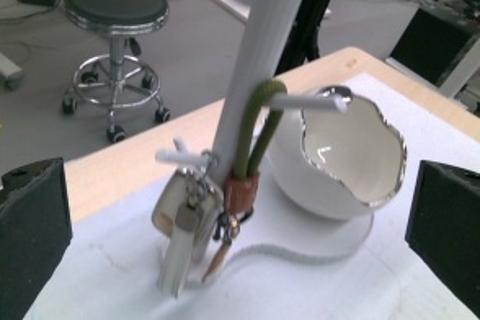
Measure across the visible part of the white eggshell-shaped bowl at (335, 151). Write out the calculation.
Physical span ≈ 13.6 cm
Edges: (275, 175), (404, 144)
Span in pixels = √((404 - 275)² + (175 - 144)²) = 133 px
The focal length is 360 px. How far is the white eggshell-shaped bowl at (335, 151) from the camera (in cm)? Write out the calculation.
Depth = focal length · physical span / span in pixels = 360 · 13.6 / 133 = 36.8 cm
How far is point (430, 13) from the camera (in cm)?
186.9
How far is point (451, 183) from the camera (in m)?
0.083
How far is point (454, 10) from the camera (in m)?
3.019
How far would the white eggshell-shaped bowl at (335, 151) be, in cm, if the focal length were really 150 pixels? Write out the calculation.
Depth = focal length · physical span / span in pixels = 150 · 13.6 / 133 = 15.3 cm
